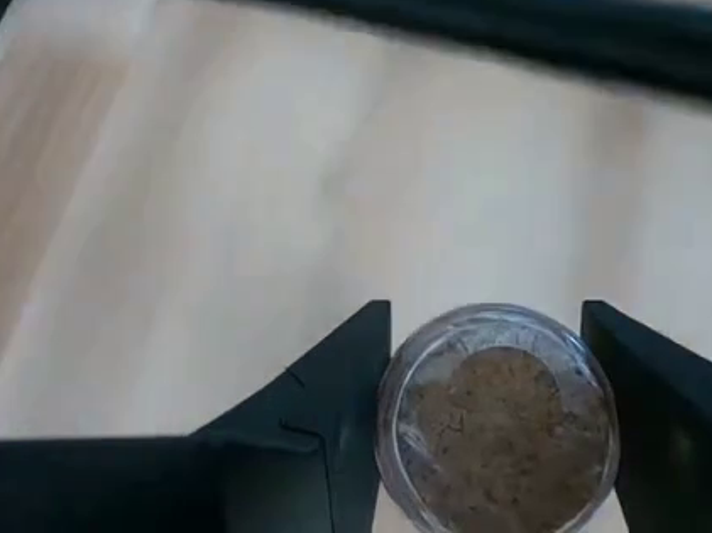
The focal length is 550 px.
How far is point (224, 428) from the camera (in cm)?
5.8
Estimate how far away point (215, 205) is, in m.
0.18
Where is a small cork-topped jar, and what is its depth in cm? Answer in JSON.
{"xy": [498, 417], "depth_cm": 7.9}
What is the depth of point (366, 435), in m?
0.08
